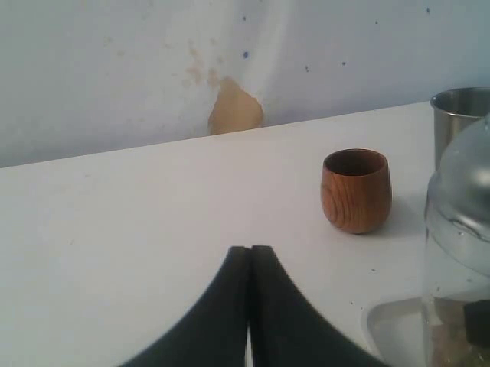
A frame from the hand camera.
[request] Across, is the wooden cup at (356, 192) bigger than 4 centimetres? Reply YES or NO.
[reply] YES
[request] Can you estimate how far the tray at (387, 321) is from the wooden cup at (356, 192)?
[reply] The Euclidean distance from the wooden cup at (356, 192) to the tray at (387, 321) measures 12.1 centimetres.
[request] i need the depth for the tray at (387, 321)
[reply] The tray at (387, 321) sits 31.1 centimetres from the camera.
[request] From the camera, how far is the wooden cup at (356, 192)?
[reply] From the lens, the wooden cup at (356, 192) is about 37.8 centimetres away.
